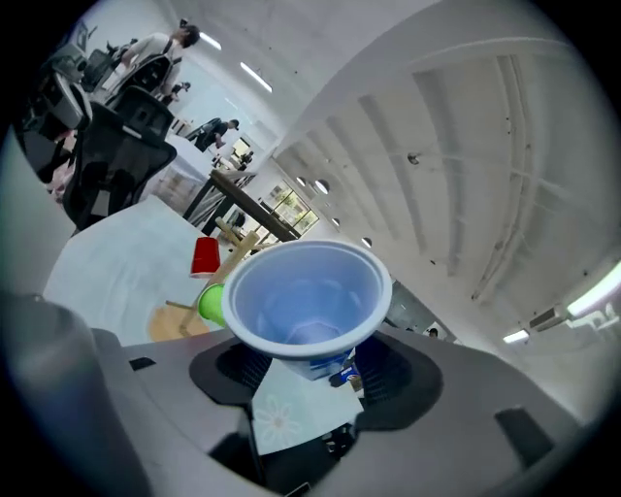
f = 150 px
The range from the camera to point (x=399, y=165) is 3.123 metres.
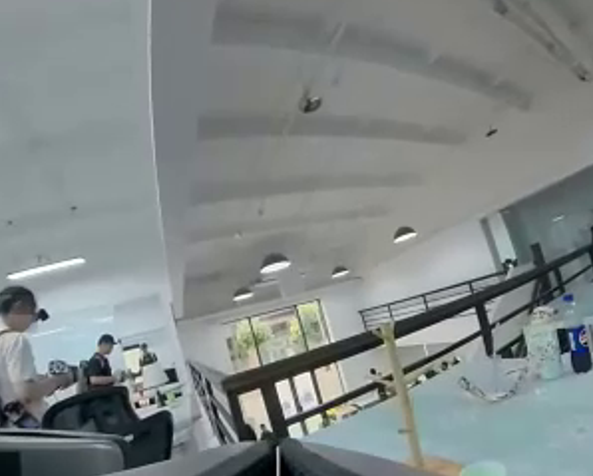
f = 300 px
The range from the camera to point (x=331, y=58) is 3.268 metres.
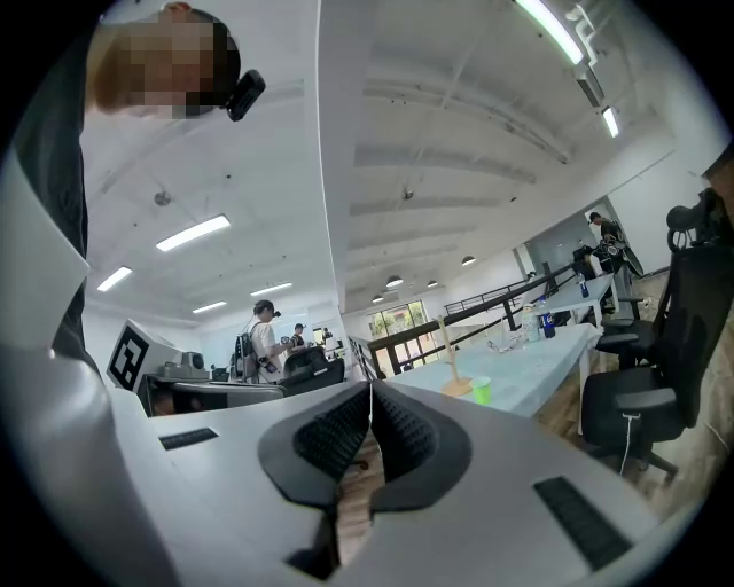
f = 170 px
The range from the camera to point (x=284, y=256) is 4.589 metres.
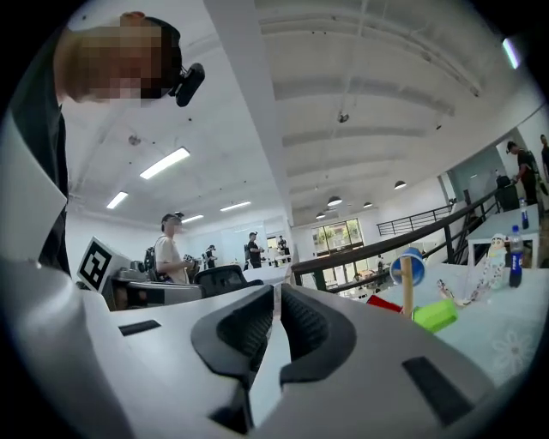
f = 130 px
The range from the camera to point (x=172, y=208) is 4.989 metres.
